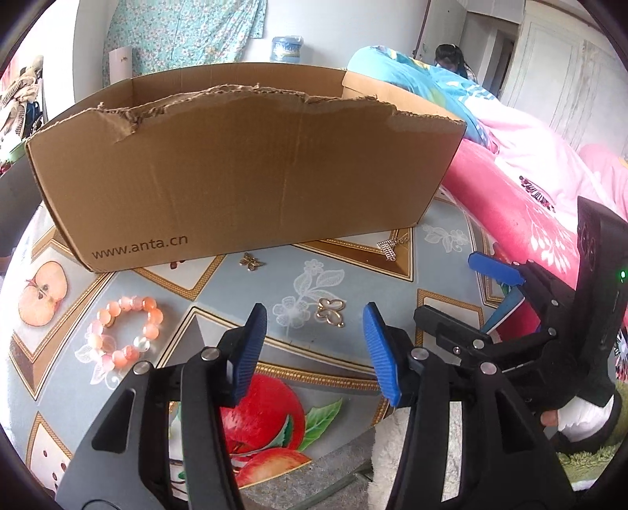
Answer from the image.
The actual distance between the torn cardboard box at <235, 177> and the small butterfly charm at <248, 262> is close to 6 centimetres.
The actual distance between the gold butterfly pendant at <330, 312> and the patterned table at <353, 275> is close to 4 centimetres.
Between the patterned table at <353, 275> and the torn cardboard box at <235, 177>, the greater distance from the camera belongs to the patterned table.
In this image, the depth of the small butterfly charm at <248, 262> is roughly 16 centimetres.
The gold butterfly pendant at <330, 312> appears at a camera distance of 15 centimetres.
